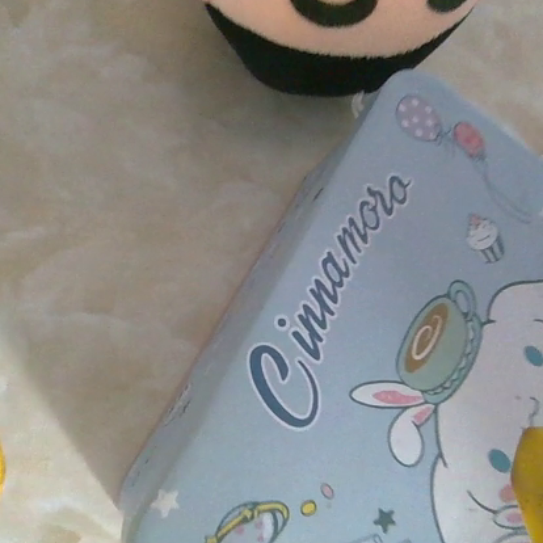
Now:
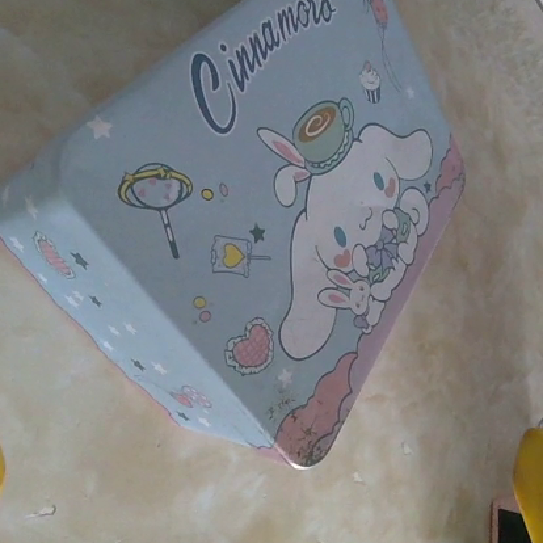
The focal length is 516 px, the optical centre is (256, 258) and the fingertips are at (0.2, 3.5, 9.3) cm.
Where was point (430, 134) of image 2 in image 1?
out of view
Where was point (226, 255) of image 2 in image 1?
out of view
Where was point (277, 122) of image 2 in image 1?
[373, 368]
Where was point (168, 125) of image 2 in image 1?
[242, 452]
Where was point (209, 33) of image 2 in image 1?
[261, 314]
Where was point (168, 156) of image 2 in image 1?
[250, 489]
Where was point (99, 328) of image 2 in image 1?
out of view
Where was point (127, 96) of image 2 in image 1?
[190, 446]
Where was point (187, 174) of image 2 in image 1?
[278, 498]
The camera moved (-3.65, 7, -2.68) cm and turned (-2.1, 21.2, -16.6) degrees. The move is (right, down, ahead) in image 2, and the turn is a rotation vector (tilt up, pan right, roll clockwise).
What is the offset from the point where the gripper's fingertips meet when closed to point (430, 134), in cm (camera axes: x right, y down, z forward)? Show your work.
Same point in image 1: out of view, so can't triangulate
Depth by eye ~ 23.6 cm
Right of the camera = (x - centre x) * depth / focal length = (430 - 256) * 23.6 / 516 = 8.0 cm
Down from the camera = (y - centre y) * depth / focal length = (134 - 258) * 23.6 / 516 = -5.7 cm
Offset = (right, down, depth) - fingertips = (8.0, -5.7, 23.6) - (0.2, 3.5, 9.3) = (7.8, -9.2, 14.3) cm
If I closed now, would that point be between the fingertips? no
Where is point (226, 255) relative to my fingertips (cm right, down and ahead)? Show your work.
Same point in image 1: out of view, so can't triangulate
Depth by eye ~ 15.1 cm
Right of the camera = (x - centre x) * depth / focal length = (226 - 256) * 15.1 / 516 = -0.9 cm
Down from the camera = (y - centre y) * depth / focal length = (255 - 258) * 15.1 / 516 = -0.1 cm
Offset = (right, down, depth) - fingertips = (-0.9, -0.1, 15.1) - (0.2, 3.5, 9.3) = (-1.1, -3.6, 5.8) cm
If I closed now, would that point be between the fingertips? no
